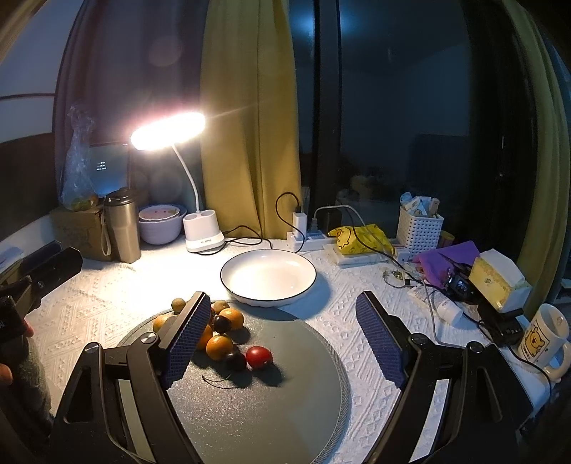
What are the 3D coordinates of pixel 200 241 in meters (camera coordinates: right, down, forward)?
(-0.214, 0.020, 0.542)

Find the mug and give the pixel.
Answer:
[544, 336]

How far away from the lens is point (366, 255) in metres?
0.475

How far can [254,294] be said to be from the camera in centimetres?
37.6

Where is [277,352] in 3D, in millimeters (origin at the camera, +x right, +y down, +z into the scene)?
(-8, 157, 260)

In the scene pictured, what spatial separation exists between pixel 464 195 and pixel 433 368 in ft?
3.115

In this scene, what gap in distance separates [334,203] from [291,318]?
1.282ft

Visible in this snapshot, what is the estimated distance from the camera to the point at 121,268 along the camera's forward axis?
405 millimetres

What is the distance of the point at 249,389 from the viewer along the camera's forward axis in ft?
0.673

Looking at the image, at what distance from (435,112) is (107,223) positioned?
1.010 metres

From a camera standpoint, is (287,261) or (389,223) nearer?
(287,261)

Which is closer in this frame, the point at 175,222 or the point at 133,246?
the point at 133,246

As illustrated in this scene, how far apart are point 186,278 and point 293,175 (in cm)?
33.6

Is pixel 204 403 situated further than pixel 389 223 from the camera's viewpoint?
No

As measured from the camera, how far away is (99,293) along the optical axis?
316 mm

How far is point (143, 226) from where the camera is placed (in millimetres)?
465

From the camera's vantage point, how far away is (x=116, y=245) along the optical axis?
40.4cm

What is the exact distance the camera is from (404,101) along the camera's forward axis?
519 millimetres
